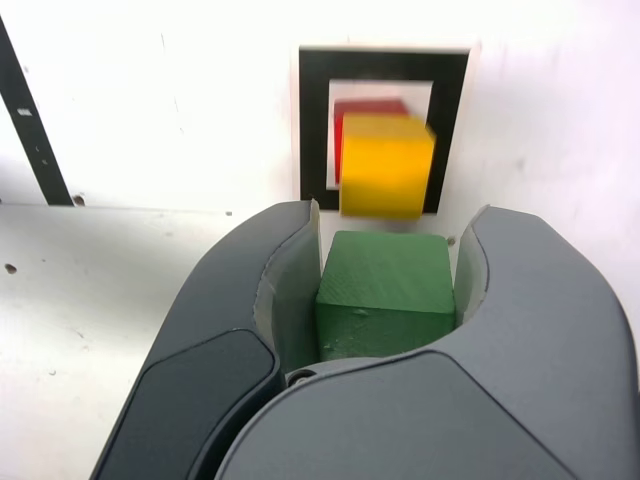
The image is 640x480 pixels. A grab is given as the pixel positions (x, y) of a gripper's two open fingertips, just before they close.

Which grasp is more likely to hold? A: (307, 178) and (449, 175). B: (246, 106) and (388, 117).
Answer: A

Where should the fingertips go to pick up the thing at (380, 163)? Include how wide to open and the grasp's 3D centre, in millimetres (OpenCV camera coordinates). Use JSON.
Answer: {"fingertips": [[320, 156], [438, 161]], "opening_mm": 62, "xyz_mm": [33, -43, 205]}

